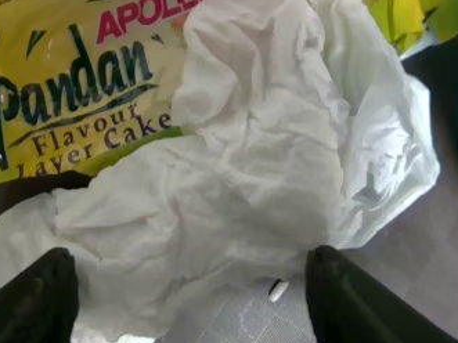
fingertip distance (the white tissue): 3 cm
Euclidean distance to the yellow-green snack wrapper from fingertips: 6 cm
